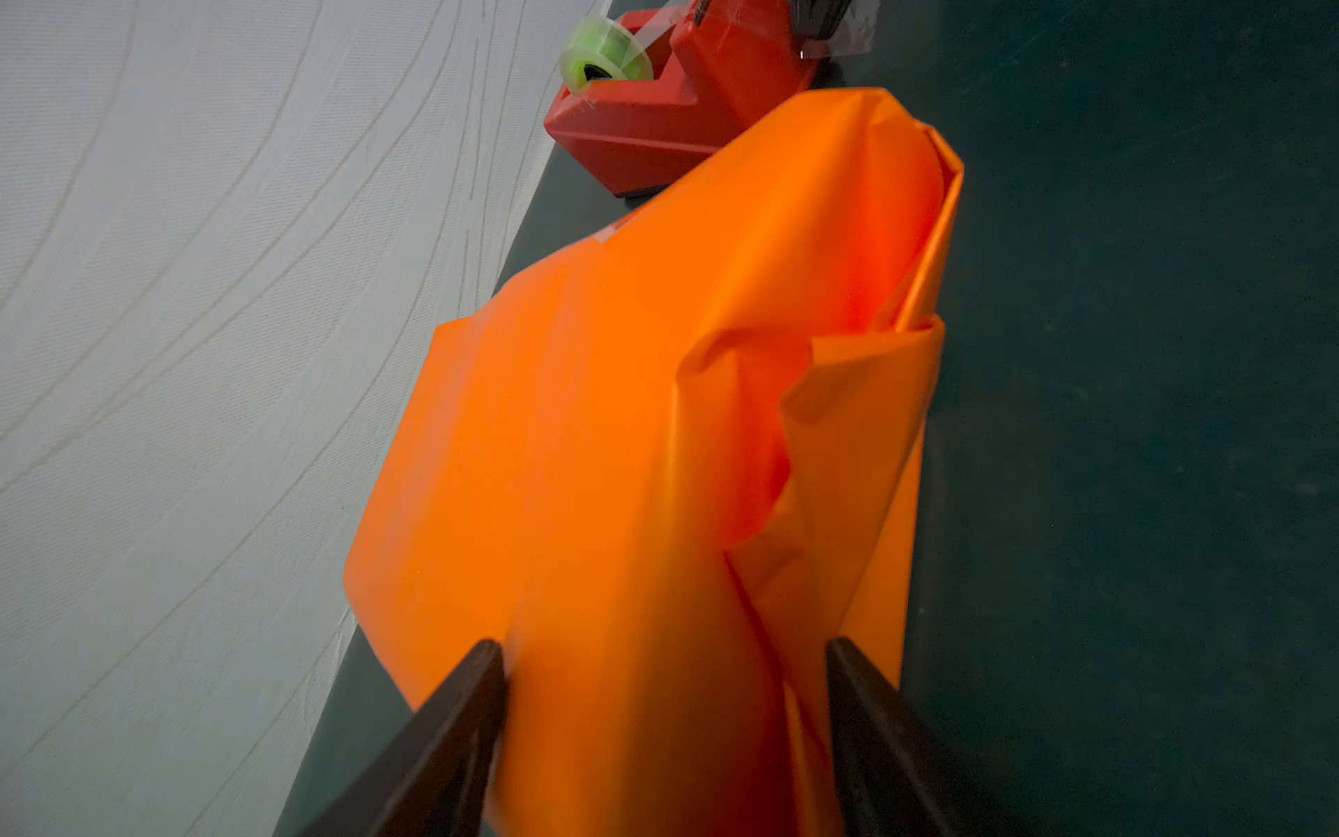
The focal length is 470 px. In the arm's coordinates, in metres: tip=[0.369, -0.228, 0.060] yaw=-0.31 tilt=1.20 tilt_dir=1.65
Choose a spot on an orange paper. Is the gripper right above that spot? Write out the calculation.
Orange paper: pixel (615, 434)
Spot straight below the gripper: (654, 676)
Gap right in the picture ≈ 0.019 m, after correcting for the viewing angle (in raw pixels, the point is left of the landing spot)
Gap up in the picture ≈ 0.033 m
Picture right, in the arm's axes = (cos(yaw), sin(yaw)) = (cos(-0.31), sin(-0.31)) = (0.952, -0.305)
Picture up, in the arm's axes = (-sin(yaw), cos(yaw)) = (0.305, 0.952)
Move = gap right × picture right + gap up × picture up = 0.019 × (0.952, -0.305) + 0.033 × (0.305, 0.952) = (0.028, 0.026) m
New position = tip + move = (0.369, -0.228) + (0.028, 0.026) = (0.397, -0.202) m
Distance to move = √(0.028² + 0.026²) = 0.038 m
Lined up (within 0.02 m)? 0.038 ≥ 0.02, so no
